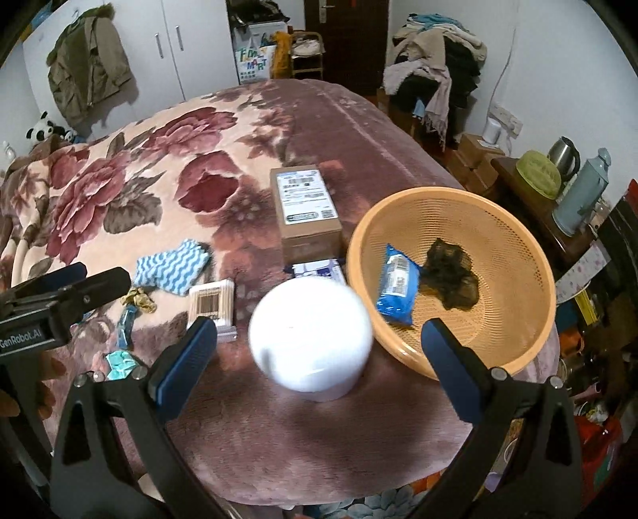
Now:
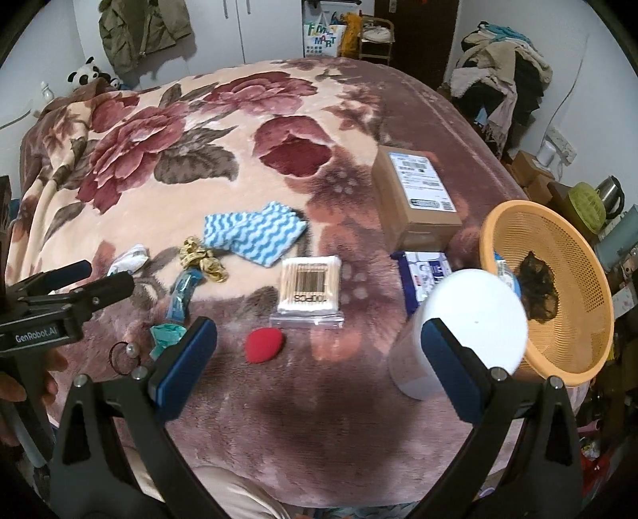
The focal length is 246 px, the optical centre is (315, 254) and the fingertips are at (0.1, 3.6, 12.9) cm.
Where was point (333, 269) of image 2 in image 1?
[226, 290]
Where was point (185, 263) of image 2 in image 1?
[123, 301]
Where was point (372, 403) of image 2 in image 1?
[267, 404]
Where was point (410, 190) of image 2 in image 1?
[289, 207]
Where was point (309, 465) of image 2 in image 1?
[225, 460]
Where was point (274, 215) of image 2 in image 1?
[184, 251]
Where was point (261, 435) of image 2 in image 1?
[187, 435]
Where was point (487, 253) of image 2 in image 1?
[352, 254]
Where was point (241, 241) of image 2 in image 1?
[159, 278]
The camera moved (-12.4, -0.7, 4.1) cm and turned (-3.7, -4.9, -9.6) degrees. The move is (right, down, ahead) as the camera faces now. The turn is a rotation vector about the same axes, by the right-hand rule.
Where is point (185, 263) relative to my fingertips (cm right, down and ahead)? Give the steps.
In image 1: (123, 301)
Lens distortion: too large to triangulate
Estimated depth ≈ 29.8 cm
Right of the camera ≈ -17.4 cm
Down from the camera ≈ 1.2 cm
Offset = (right, down, depth) - fingertips = (-17.4, 1.2, 29.8) - (0.1, 3.6, 12.9) = (-17.5, -2.4, 16.9) cm
Would closing now pinch that exact spot? no
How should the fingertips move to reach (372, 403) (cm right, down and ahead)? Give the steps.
In image 1: (267, 404)
Lens distortion: too large to triangulate
Estimated depth ≈ 23.0 cm
Right of the camera ≈ 6.3 cm
Down from the camera ≈ 16.3 cm
Offset = (right, down, depth) - fingertips = (6.3, 16.3, 23.0) - (0.1, 3.6, 12.9) = (6.2, 12.7, 10.1) cm
Would closing now pinch that exact spot? no
